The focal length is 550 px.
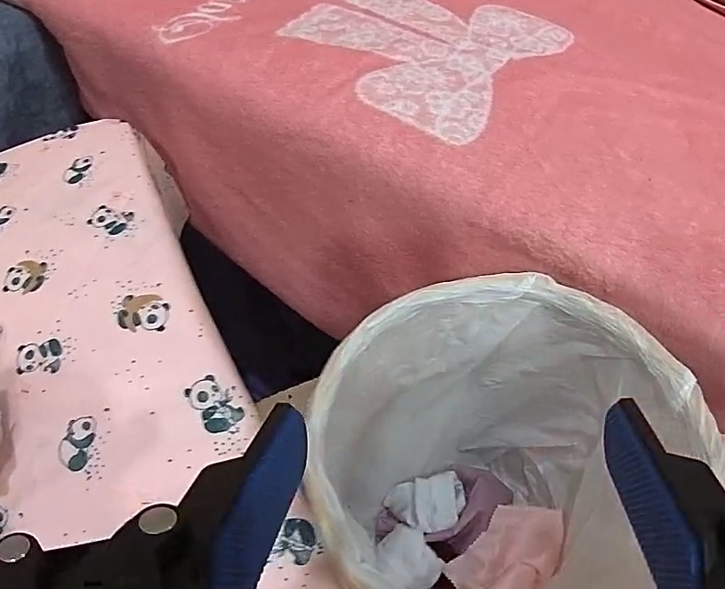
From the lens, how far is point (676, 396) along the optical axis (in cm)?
30.1

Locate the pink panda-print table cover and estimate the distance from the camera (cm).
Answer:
[88,237], 35.4 cm

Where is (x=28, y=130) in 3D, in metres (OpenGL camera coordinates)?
(-0.477, 0.216, -0.640)

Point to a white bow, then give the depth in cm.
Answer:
(449, 88), 41.5 cm

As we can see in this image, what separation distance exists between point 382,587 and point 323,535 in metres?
0.038

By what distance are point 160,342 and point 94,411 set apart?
0.058 metres

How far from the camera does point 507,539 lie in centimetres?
42.7

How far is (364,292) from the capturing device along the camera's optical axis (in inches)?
18.20

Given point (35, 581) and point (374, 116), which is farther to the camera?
point (374, 116)

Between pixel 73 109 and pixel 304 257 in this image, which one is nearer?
pixel 304 257

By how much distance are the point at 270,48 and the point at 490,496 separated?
432 millimetres

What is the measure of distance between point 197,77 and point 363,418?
0.309m

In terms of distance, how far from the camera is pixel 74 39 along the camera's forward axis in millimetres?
520

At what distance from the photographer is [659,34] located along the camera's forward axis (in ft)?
1.783

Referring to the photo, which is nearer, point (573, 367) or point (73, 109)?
point (573, 367)

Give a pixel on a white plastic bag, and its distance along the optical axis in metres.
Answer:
(517, 359), 0.388 metres

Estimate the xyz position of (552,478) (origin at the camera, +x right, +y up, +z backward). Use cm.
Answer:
(16.3, -16.5, -44.4)

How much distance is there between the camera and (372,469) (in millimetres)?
437

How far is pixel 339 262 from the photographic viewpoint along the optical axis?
0.461 m

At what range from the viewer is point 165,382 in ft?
0.977
